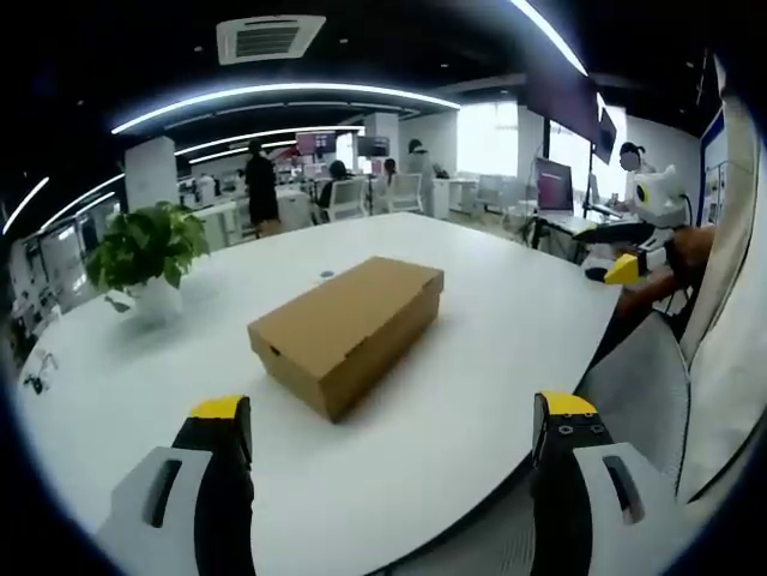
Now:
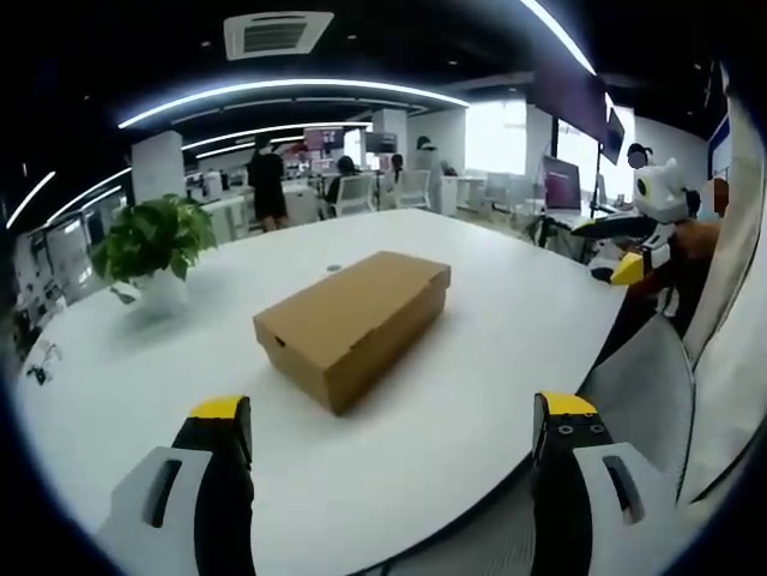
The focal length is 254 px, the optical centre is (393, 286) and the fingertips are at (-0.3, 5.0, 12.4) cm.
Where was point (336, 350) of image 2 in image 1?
[331, 359]
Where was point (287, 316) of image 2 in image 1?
[281, 323]
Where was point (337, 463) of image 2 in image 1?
[335, 469]
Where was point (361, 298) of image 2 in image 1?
[354, 305]
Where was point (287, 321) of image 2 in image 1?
[281, 328]
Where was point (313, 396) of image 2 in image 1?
[309, 404]
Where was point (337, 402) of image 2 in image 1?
[333, 409]
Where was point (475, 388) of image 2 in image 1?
[470, 392]
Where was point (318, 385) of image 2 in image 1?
[313, 394]
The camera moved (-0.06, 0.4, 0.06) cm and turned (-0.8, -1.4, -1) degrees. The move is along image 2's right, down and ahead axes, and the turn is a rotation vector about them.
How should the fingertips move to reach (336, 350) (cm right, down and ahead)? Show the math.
Match in image 1: (331, 359)
Lens distortion: small
Corrected for the turn = (331, 359) rotated by (0.8, 1.4, 1) degrees = (337, 354)
Parallax in y = 354 − 350 = 4 px, too small to triangulate
Estimated depth ≈ 25.8 cm
Right of the camera ≈ -6.0 cm
Down from the camera ≈ 6.8 cm
From the fingertips = (right, down, depth) − fingertips = (-6.0, 6.8, 25.8) − (-0.3, 5.0, 12.4) = (-5.7, 1.8, 13.4) cm
Is that point where the fingertips would close? no
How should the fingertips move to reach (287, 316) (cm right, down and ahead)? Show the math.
Match in image 1: (281, 323)
Lens distortion: small
Corrected for the turn = (281, 323) rotated by (0.8, 1.4, 1) degrees = (288, 317)
Parallax in x = 288 − 287 = 1 px, too small to triangulate
Estimated depth ≈ 31.4 cm
Right of the camera ≈ -14.1 cm
Down from the camera ≈ 4.0 cm
From the fingertips = (right, down, depth) − fingertips = (-14.1, 4.0, 31.4) − (-0.3, 5.0, 12.4) = (-13.8, -1.0, 19.0) cm
Is that point where the fingertips would close? no
